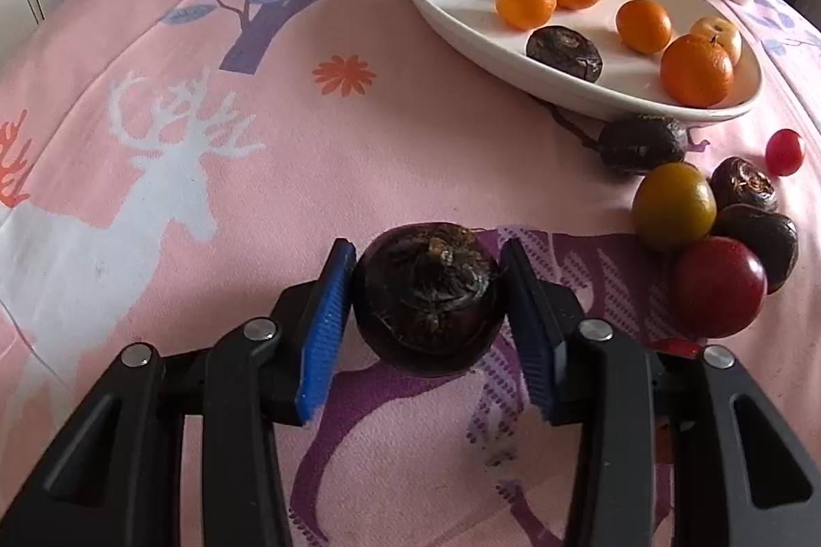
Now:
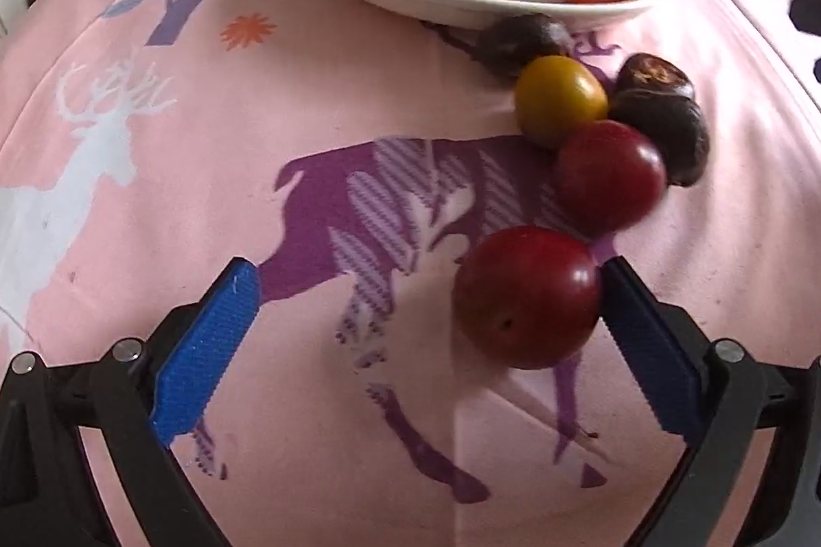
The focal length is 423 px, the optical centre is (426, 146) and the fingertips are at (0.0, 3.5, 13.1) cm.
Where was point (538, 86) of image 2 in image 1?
[662, 193]
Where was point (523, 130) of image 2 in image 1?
[638, 231]
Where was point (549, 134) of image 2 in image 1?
[666, 241]
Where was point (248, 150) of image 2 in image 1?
[360, 223]
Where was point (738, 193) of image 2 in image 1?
[799, 295]
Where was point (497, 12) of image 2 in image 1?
[626, 109]
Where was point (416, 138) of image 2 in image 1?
[537, 230]
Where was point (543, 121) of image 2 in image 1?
[663, 229]
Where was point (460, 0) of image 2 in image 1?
[587, 89]
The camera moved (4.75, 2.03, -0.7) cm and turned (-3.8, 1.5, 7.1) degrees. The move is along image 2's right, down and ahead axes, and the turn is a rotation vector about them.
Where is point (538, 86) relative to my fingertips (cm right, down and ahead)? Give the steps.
In image 1: (662, 193)
Lens distortion: too large to triangulate
Estimated depth ≈ 14.9 cm
Right of the camera ≈ 4.1 cm
Down from the camera ≈ -2.2 cm
From the fingertips = (right, down, depth) − fingertips = (4.1, -2.2, 14.9) − (0.0, 3.5, 13.1) = (4.1, -5.7, 1.8) cm
Would the fingertips close on that exact spot? no
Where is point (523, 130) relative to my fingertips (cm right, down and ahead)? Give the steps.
In image 1: (638, 231)
Lens distortion: too large to triangulate
Estimated depth ≈ 16.1 cm
Right of the camera = (x − centre x) × depth ÷ focal length = (523 − 426) × 16.1 ÷ 423 = 3.7 cm
Down from the camera = (y − centre y) × depth ÷ focal length = (130 − 146) × 16.1 ÷ 423 = -0.6 cm
From the fingertips = (right, down, depth) − fingertips = (3.7, -0.6, 16.1) − (0.0, 3.5, 13.1) = (3.7, -4.1, 3.0) cm
Would the fingertips close on that exact spot? no
